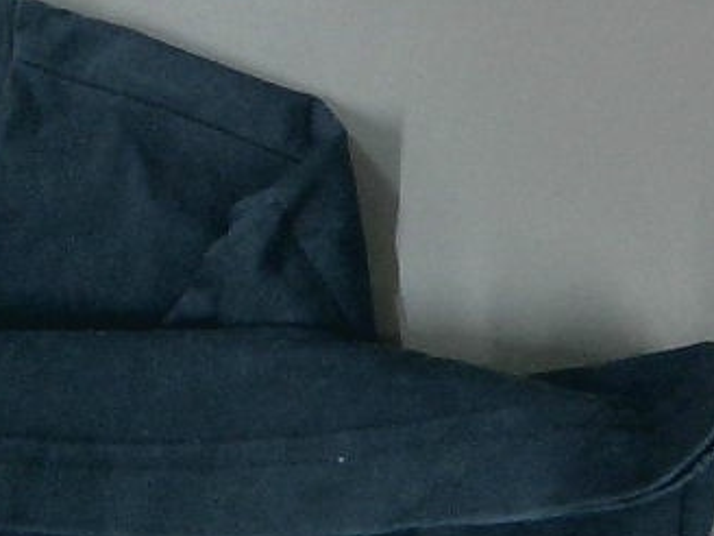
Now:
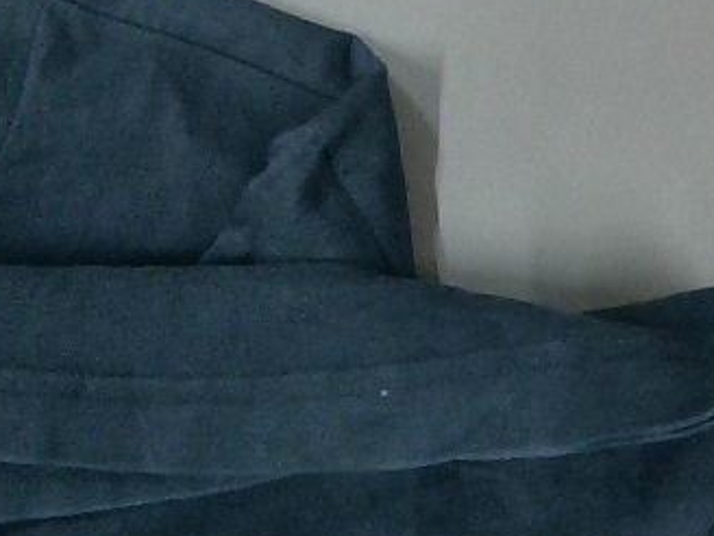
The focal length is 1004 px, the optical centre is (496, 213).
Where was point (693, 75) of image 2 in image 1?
[648, 134]
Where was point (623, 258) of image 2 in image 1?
[581, 316]
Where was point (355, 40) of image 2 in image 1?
[316, 102]
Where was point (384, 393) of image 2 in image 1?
[341, 459]
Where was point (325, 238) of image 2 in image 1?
[287, 300]
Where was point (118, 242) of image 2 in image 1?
[83, 305]
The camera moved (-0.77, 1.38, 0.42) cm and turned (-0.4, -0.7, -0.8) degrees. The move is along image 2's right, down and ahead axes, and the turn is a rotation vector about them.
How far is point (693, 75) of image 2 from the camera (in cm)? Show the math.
Match in image 1: (648, 134)
Lens distortion: small
Without the rotation = (648, 134) rotated by (0.4, 0.7, 0.8) degrees = (662, 129)
Shift in y = 129 − 75 = 54 px
Pixels from centre = 129 − 213 = -84 px
Depth = (focal length × move down − pixels from centre × move ahead) ÷ shift = (1004 × 1.38 − (-84) × 0.42) ÷ 54 = (1385.52 − (-35.28)) ÷ 54 = 1420.8 ÷ 54 = 26.3 cm
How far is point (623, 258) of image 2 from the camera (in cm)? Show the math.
Match in image 1: (581, 316)
Lens distortion: small
Without the rotation = (581, 316) rotated by (0.4, 0.7, 0.8) degrees = (592, 310)
Shift in y = 310 − 258 = 52 px
Pixels from centre = 310 − 213 = 97 px
Depth = (focal length × move down − pixels from centre × move ahead) ÷ shift = (1004 × 1.38 − 97 × 0.42) ÷ 52 = (1385.52 − 40.74) ÷ 52 = 1344.78 ÷ 52 = 25.9 cm
